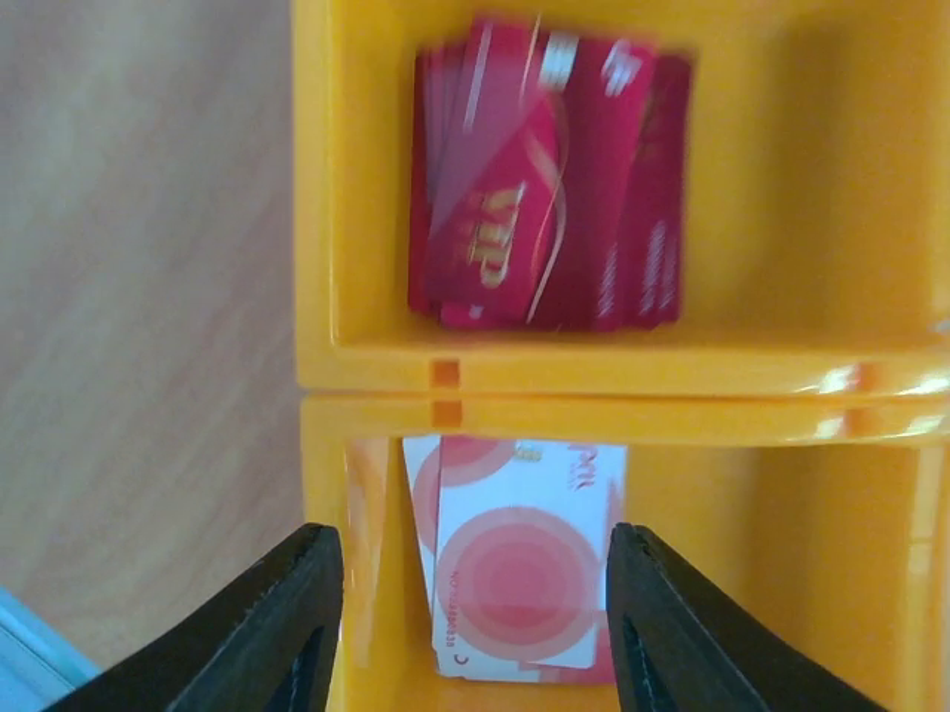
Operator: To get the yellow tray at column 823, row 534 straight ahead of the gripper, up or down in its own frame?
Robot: The gripper should go down.
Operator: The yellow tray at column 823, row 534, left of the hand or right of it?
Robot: I'd say right.
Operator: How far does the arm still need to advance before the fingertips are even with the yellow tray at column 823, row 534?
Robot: Around 7.9 cm to go.
